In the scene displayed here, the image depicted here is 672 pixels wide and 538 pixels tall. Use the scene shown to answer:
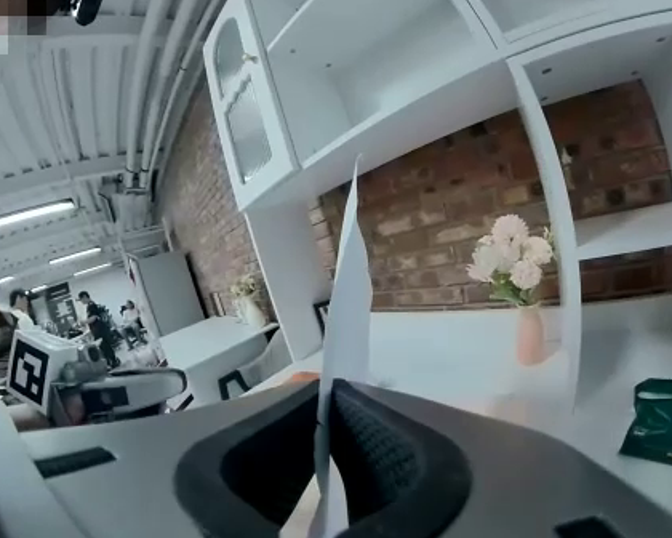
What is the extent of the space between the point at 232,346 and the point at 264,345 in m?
0.182

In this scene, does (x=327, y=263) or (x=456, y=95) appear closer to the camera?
(x=456, y=95)

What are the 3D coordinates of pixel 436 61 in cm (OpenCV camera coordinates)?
(23.3, -47.6, 43.3)

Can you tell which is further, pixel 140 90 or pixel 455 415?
pixel 140 90

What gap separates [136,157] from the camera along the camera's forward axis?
203.6 cm

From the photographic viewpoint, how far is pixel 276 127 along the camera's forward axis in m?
0.480

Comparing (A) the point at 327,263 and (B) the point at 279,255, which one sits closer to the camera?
(B) the point at 279,255

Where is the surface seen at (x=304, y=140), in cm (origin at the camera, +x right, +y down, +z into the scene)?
(-7.1, -29.5, 51.2)

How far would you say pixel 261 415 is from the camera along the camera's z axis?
0.240ft

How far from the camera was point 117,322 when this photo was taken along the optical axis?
148.00 inches

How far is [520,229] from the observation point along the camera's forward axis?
0.347 m

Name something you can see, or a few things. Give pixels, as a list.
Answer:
- sheet (346, 329)

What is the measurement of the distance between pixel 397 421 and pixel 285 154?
522 millimetres

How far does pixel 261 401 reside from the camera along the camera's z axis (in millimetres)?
84

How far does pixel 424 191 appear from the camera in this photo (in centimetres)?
63.4

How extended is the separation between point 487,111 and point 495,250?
10.89 inches

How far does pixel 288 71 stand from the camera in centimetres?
49.9

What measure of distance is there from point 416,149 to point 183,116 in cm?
219.1
